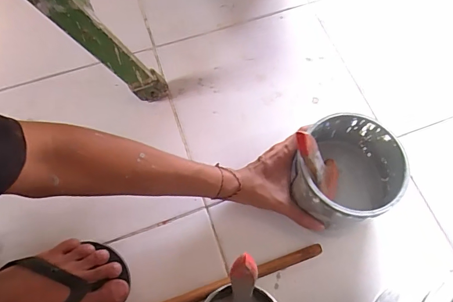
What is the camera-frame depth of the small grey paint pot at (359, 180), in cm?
46.4
